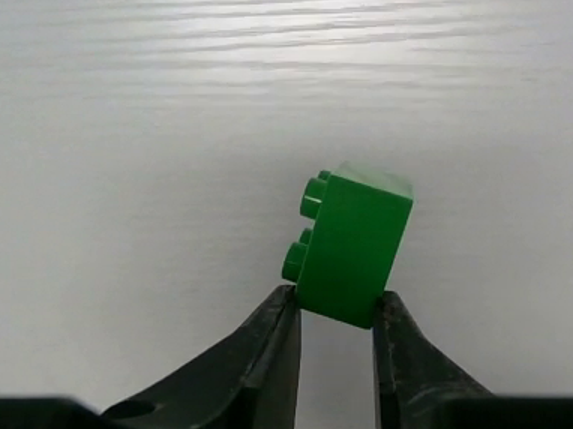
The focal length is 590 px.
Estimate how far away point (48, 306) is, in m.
0.231
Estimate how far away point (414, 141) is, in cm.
22.4
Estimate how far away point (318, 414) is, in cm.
24.7
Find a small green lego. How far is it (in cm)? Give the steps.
Pixel: (338, 264)
Edge pixels: (308, 228), (393, 256)
Span in pixels = √((393 − 308)² + (256 − 228)²) = 89 px
True span ≈ 2.1 cm
Distance from the camera = focal length × true span / span in pixels = 590 × 2.1 / 89 = 13.9 cm
